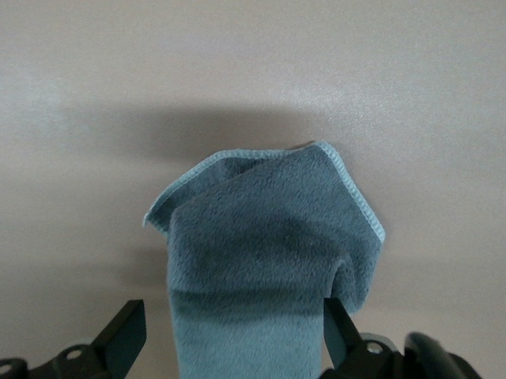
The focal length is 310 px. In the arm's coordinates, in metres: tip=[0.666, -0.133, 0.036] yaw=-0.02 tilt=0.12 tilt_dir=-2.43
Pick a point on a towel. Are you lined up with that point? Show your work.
Towel: pixel (264, 261)
Spot straight below the gripper: (235, 297)
Gap right in the picture ≈ 0.015 m
Gap up in the picture ≈ 0.019 m
Picture right, in the arm's axes = (cos(yaw), sin(yaw)) = (cos(-0.02), sin(-0.02)) = (1.000, -0.020)
Picture up, in the arm's axes = (-sin(yaw), cos(yaw)) = (0.020, 1.000)
Move = gap right × picture right + gap up × picture up = 0.015 × (1.000, -0.020) + 0.019 × (0.020, 1.000) = (0.015, 0.019) m
Goal = tip + move = (0.666, -0.133) + (0.015, 0.019) = (0.681, -0.114) m
Length of the move = √(0.015² + 0.019²) = 0.024 m
Lined up (within 0.02 m)? 0.024 ≥ 0.02, so no
